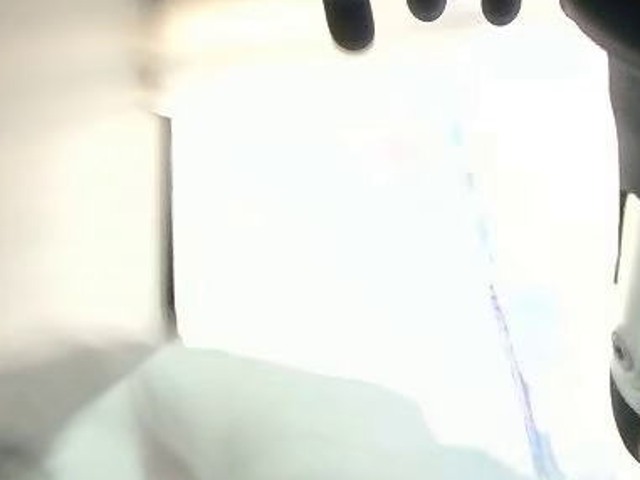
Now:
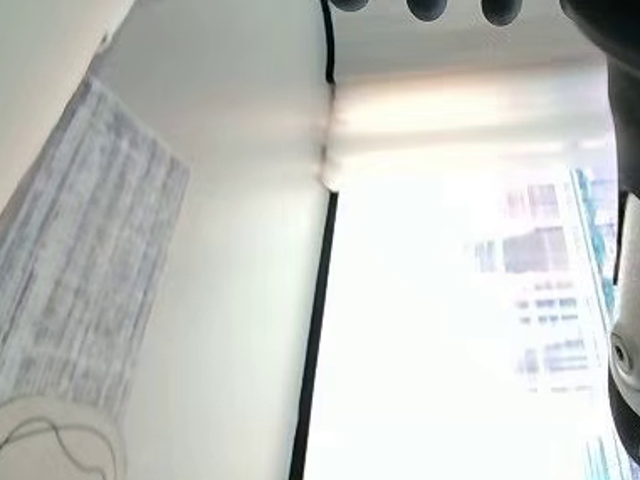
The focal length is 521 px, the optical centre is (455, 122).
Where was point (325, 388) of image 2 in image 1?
[190, 321]
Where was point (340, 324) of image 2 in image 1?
[198, 257]
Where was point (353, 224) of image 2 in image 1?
[202, 155]
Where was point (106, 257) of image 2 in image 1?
out of view
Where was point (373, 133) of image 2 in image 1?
[208, 52]
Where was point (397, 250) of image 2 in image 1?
[253, 174]
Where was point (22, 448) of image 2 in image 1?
out of view
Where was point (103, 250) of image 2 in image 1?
out of view
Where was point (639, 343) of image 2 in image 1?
on the gripper
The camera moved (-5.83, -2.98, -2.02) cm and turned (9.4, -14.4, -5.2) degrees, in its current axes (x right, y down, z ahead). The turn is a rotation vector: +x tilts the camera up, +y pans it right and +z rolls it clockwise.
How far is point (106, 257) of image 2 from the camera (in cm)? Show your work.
Match in image 1: out of view, so can't triangulate
Depth: about 103.0 cm
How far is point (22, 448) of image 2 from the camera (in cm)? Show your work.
Match in image 1: out of view, so can't triangulate
Depth: about 81.5 cm
